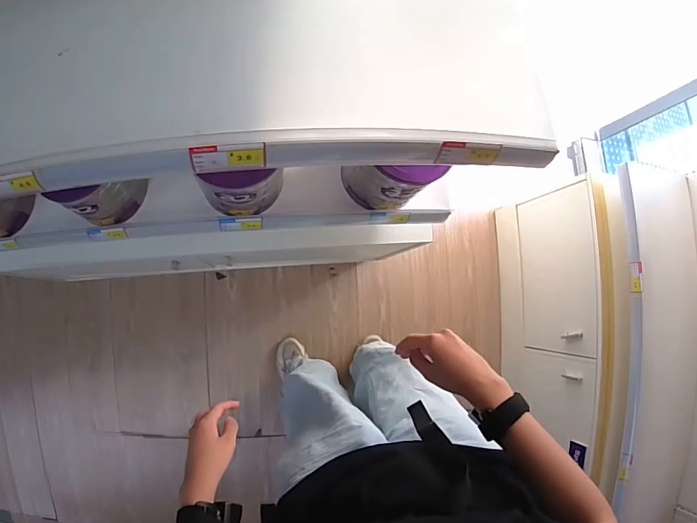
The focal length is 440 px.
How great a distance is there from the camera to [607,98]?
166.9 centimetres

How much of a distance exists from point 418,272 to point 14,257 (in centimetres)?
115.8

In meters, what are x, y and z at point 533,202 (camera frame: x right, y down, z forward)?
(0.568, -0.182, 1.234)

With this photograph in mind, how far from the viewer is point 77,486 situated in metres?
1.08

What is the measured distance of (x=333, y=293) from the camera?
134.0 centimetres

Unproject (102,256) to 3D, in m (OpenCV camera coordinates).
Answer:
(-0.465, -0.013, 0.731)

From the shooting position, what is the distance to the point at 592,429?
93.5 cm

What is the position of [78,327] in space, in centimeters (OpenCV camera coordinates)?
(-84.0, 20.2, 115.7)

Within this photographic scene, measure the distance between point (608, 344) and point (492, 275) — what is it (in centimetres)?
58.9

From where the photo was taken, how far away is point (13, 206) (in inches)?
20.75

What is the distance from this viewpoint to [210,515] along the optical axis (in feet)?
1.30

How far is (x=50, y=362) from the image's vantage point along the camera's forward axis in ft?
3.72

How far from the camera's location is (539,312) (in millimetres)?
1196

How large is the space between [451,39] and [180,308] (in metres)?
1.09

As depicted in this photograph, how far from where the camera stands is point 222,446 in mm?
465
